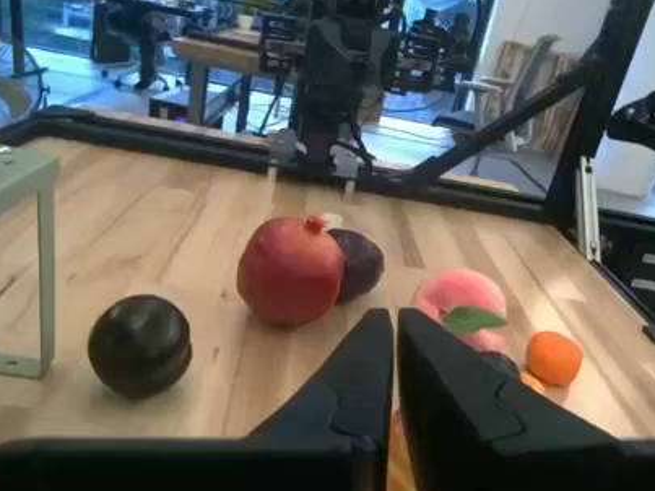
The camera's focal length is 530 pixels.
For the TCP to aim directly at the small orange fruit seen at (553, 350), the required in-plane correction is 15 centimetres to the right and 17 centimetres down.
